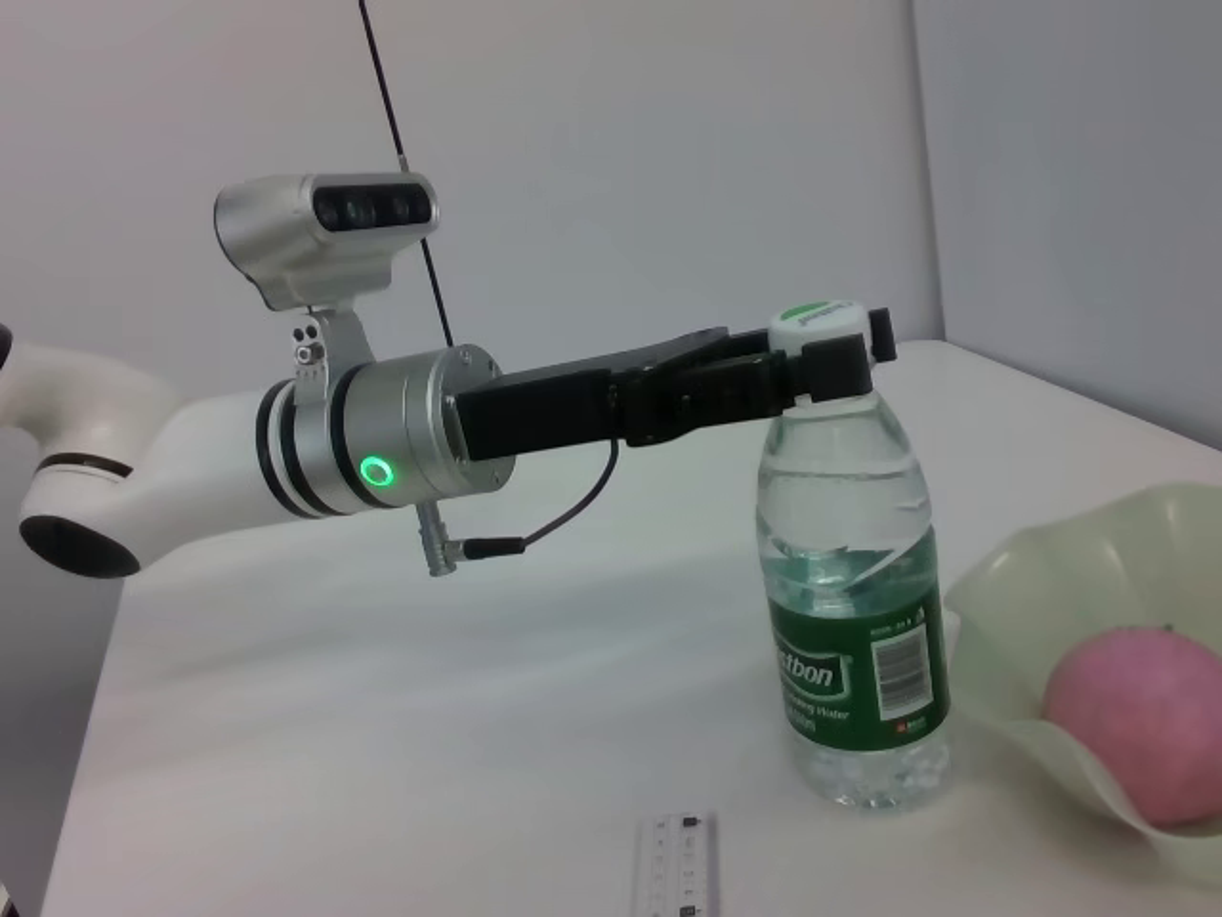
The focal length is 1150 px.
Side to side, the width of the bottle is about 2 inches.
The estimated depth of the bottle from the camera is 15 inches.
The pink peach at pixel (x=1144, y=709) and the bottle at pixel (x=858, y=612) are 4 inches apart.
Looking at the pale green fruit plate and the pink peach, what sits nearer the lens is the pink peach.
